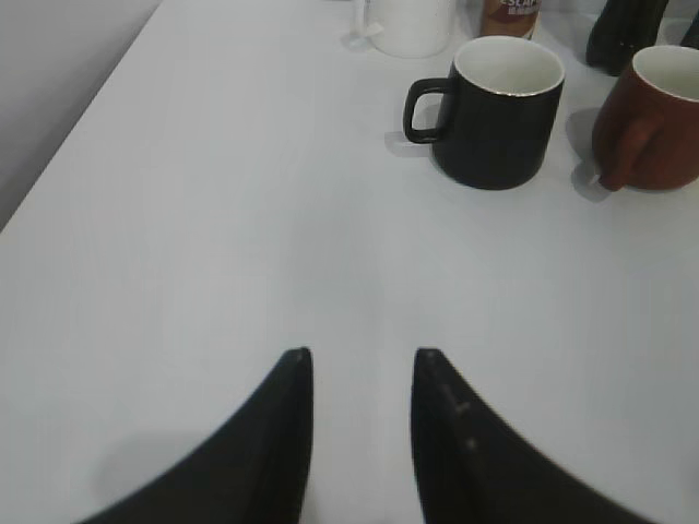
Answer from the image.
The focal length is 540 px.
need width of the black cup located at 494,144
[centimeters] Round it.
=> roughly 11 centimetres
Tell me how far it is between the reddish-brown mug located at 647,126 and the black cup located at 494,144. [centimeters] Round it.
=> roughly 10 centimetres
Which one's further back, the black cup located at 494,144 or the cola bottle located at 627,26?
=> the cola bottle
